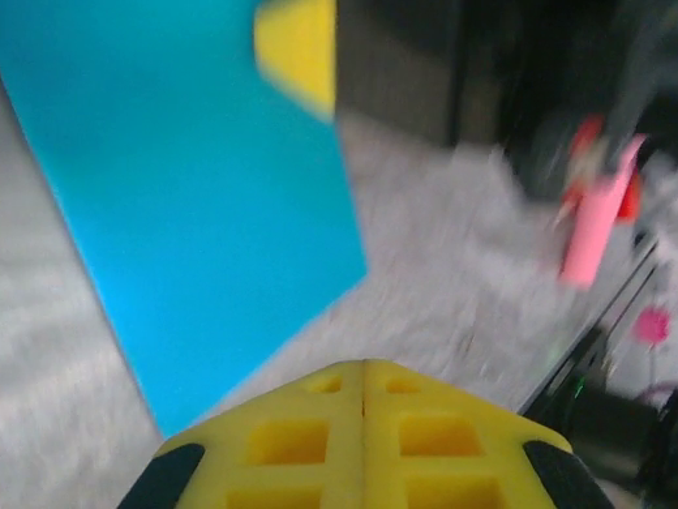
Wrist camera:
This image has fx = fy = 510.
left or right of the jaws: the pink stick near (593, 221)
right
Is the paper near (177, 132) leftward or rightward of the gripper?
left
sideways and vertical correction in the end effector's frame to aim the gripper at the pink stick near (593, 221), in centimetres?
right: 17.3 centimetres, then down: 10.5 centimetres
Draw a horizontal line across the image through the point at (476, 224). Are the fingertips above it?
no
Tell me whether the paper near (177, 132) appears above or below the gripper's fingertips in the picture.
above
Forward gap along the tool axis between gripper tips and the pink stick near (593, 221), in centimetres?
26.2 centimetres
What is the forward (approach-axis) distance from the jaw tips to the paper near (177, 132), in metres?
0.072 metres
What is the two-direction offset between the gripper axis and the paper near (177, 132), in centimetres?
left: 5.2 centimetres, then up: 2.5 centimetres
